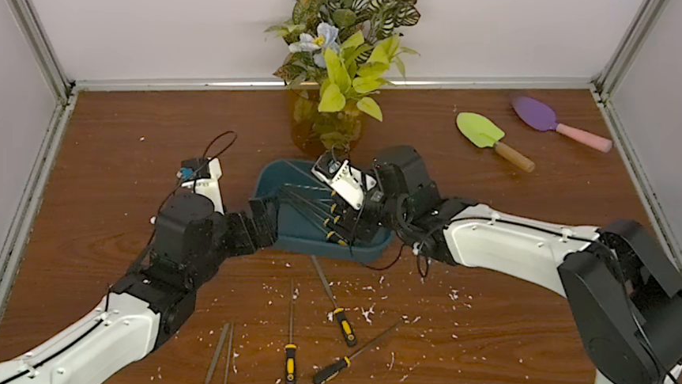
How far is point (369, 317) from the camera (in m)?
0.911
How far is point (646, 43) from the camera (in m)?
1.145
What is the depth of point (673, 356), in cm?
50.6
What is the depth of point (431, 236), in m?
0.704
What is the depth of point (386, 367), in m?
0.863
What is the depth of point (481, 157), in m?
1.121
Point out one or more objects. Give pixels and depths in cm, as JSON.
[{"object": "amber glass vase", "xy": [329, 133], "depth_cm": 111.4}, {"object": "teal plastic storage box", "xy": [301, 203], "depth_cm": 104.2}, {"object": "green trowel wooden handle", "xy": [479, 128], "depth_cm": 116.6}, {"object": "purple trowel pink handle", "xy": [529, 110], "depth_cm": 118.9}, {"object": "artificial plant bouquet", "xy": [344, 27], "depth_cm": 105.8}]
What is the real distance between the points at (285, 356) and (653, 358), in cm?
51.6
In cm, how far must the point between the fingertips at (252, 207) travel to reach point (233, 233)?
10.2
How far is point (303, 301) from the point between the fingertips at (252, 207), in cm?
18.7
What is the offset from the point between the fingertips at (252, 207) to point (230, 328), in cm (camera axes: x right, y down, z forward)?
-3.7, 19.3, 2.2
